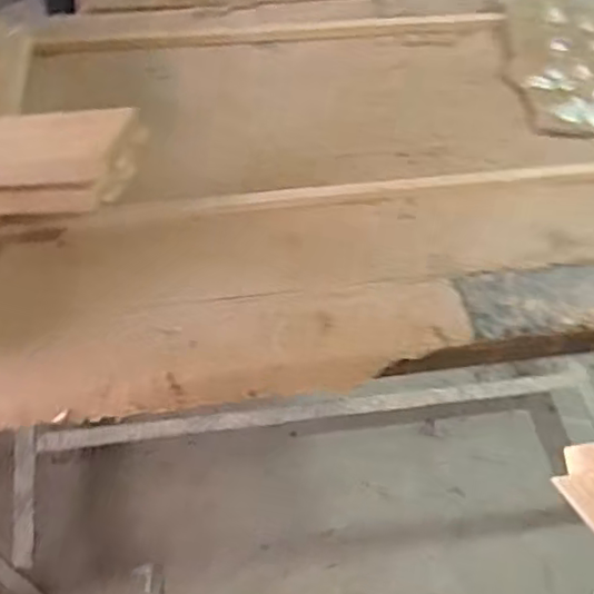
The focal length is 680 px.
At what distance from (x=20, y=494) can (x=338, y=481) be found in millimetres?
614

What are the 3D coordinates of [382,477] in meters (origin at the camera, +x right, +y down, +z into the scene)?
(0.176, 0.384, 1.402)

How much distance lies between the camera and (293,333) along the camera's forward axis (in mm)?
668

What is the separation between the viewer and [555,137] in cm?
84.3

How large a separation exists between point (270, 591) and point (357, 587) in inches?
6.43

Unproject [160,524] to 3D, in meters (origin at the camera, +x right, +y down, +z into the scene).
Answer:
(-0.268, 0.448, 1.275)

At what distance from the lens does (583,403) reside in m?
1.425

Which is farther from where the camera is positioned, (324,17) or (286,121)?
(324,17)

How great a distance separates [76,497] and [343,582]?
54.0cm

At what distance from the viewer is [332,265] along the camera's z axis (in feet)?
2.390

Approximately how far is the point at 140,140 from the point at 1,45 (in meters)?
0.292

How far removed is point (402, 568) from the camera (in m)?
1.229

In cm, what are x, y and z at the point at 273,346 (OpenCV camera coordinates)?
(-2.5, 5.0, 65.7)

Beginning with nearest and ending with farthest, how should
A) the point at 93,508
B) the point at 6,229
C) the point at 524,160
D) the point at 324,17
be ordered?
the point at 6,229
the point at 524,160
the point at 324,17
the point at 93,508

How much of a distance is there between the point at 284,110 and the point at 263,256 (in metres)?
0.204

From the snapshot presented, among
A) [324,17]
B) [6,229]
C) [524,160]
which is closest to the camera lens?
[6,229]

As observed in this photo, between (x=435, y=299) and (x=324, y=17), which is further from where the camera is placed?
(x=324, y=17)

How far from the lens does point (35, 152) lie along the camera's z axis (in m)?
0.642

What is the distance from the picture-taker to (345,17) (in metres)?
0.972

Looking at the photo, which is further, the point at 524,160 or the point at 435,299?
the point at 524,160

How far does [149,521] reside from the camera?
1.275 metres

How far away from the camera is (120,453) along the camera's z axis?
4.337ft

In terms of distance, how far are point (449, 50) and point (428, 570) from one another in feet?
2.890
